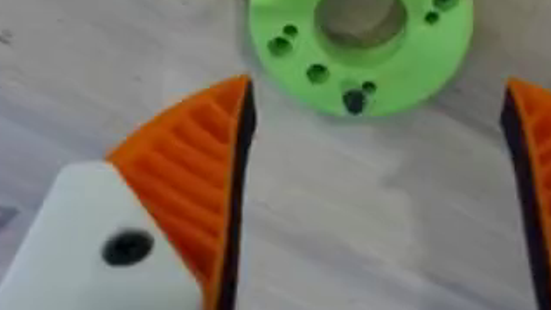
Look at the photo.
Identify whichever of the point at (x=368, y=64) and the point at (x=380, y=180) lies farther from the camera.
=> point at (x=380, y=180)
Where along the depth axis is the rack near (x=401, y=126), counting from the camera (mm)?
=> Not in this picture
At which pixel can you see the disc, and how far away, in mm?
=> (x=361, y=9), 252mm
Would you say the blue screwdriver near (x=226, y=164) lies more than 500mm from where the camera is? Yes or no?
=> No blue screwdriver in this image
